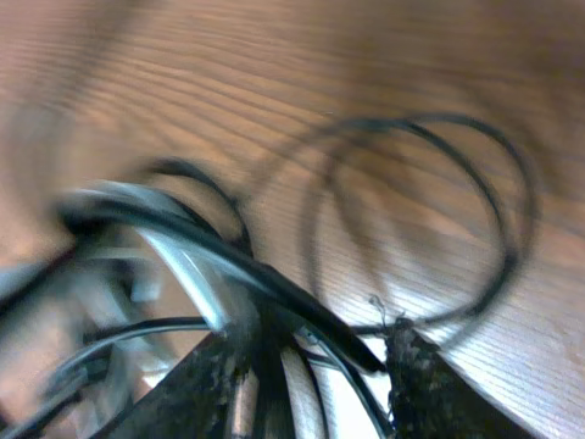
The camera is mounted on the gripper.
By my estimate, the surface at (383, 74) is 24 centimeters from the camera.
By my estimate, the surface at (363, 255) is 24 centimeters from the camera.
By my estimate, the surface at (157, 285) is 34 centimeters from the camera.
